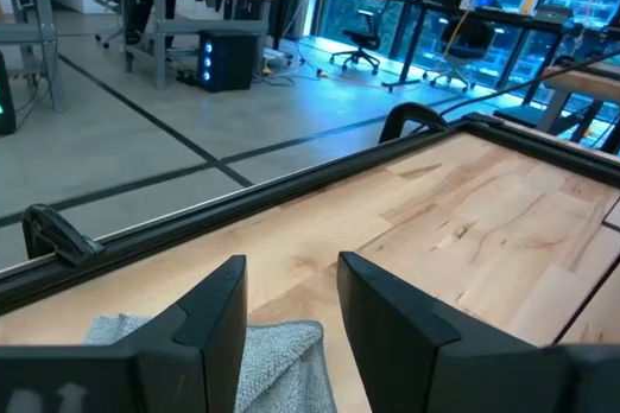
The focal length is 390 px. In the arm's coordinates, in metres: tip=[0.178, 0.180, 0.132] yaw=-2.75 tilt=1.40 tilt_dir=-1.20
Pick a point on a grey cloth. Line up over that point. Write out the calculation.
Grey cloth: pixel (276, 354)
Going straight down, the gripper lands: below the image
Gap right in the image ≈ 0.020 m
Gap up in the image ≈ 0.071 m
Image right, in the arm's axes = (cos(yaw), sin(yaw)) = (cos(-2.75), sin(-2.75)) = (-0.924, -0.382)
Image up, in the arm's axes = (-sin(yaw), cos(yaw)) = (0.382, -0.924)
Move = gap right × image right + gap up × image up = 0.020 × (-0.924, -0.382) + 0.071 × (0.382, -0.924) = (0.009, -0.073) m
New position = tip + move = (0.178, 0.180) + (0.009, -0.073) = (0.187, 0.107) m
Distance to move = √(0.009² + (-0.073)²) = 0.074 m
Lined up already (within 0.02 m)? 0.074 ≥ 0.02, so no
